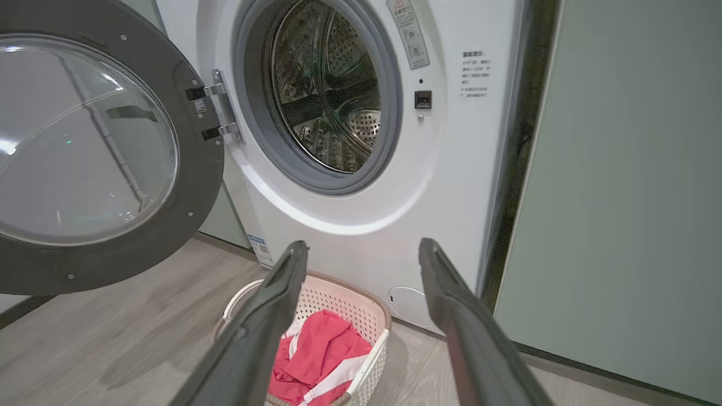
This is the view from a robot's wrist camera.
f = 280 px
If I'm looking through this camera, how far away is the spot at pixel 207,268?
Answer:
90.3 cm
Along the viewing direction, how far away is the spot at pixel 115,318?
Answer:
76.5 cm
Give the depth of the spot at pixel 98,263 relative to the camera.
Answer:
45.1 cm
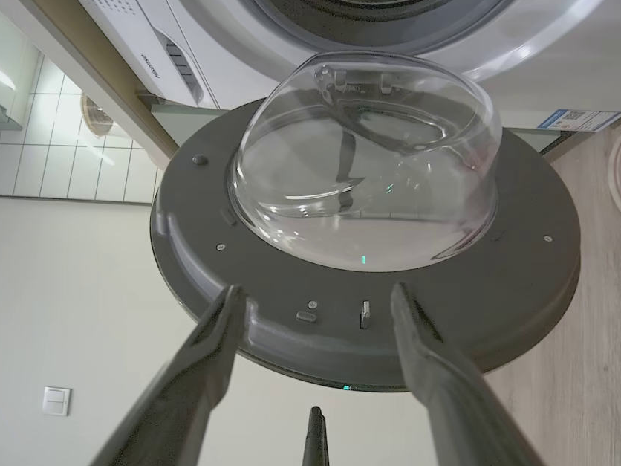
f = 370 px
If I'm looking through this camera, how far away is the spot at pixel 34,155?
Answer:
141.0 cm
Along the viewing direction, how far away is the spot at pixel 619,412?
Answer:
59.4 cm
Give the depth of the spot at pixel 612,421 relative to the camera.
Answer:
60.6 cm
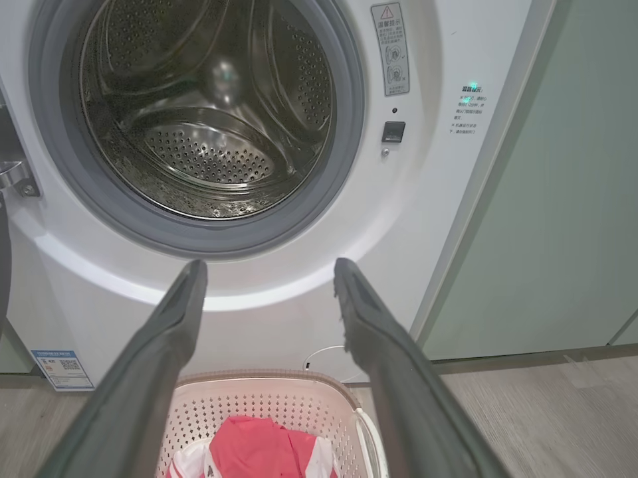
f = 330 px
If I'm looking through this camera, how far away is the spot at pixel 435,203?
Answer:
41.0 cm
Along the viewing direction, how far away is the spot at pixel 497,275?
Answer:
51.5 cm
Give the depth of the spot at pixel 509,412 relative to the camera.
Answer:
65.5 cm
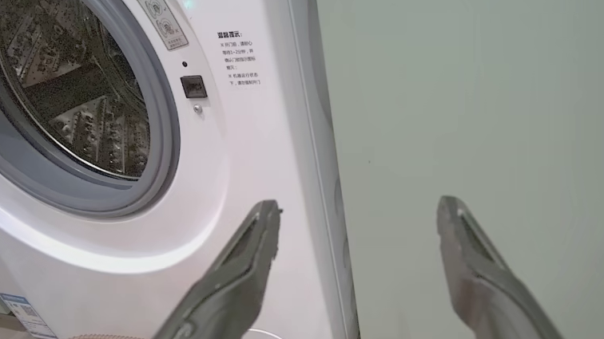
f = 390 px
If I'm looking through this camera, how far away is the spot at pixel 303,222?
Answer:
42.9 cm
Along the viewing direction, how far away is the spot at pixel 300,34?
Answer:
33.3 cm
Give the depth of the spot at pixel 566,36 relative to the camera.
Answer:
26.2 cm
